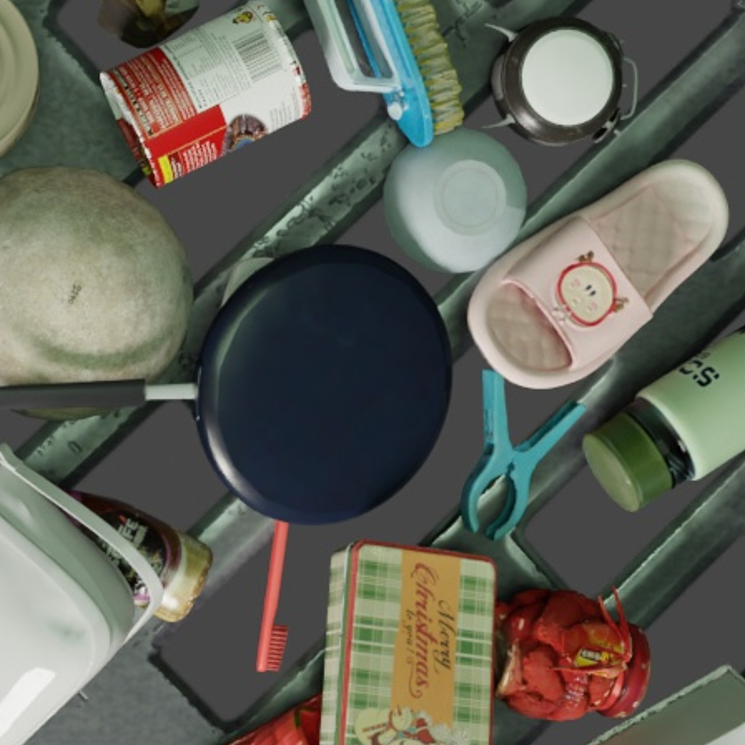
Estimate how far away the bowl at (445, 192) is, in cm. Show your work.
Opposite edges: (462, 128), (462, 274)
Physical span across the line of sight ≈ 10.4 cm
Span in pixels = 274 − 128 = 146 px
Focal length ≈ 1530 px
Depth = focal length × physical span / span in pixels = 1530 × 10.4 / 146 = 109.0 cm
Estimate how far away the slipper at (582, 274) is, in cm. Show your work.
Opposite edges: (481, 356), (724, 193)
Physical span across the line of sight ≈ 21.0 cm
Span in pixels = √((724 − 481)² + (356 − 193)²) = 293 px
Depth = focal length × physical span / span in pixels = 1530 × 21.0 / 293 = 109.7 cm
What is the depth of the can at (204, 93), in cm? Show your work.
Opposite edges: (123, 132), (294, 48)
Physical span across the line of sight ≈ 12.9 cm
Span in pixels = √((294 − 123)² + (132 − 48)²) = 191 px
Depth = focal length × physical span / span in pixels = 1530 × 12.9 / 191 = 103.3 cm
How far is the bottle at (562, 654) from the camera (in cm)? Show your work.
Opposite edges: (495, 654), (651, 654)
Physical span across the line of sight ≈ 11.1 cm
Span in pixels = 651 − 495 = 156 px
Depth = focal length × physical span / span in pixels = 1530 × 11.1 / 156 = 108.9 cm
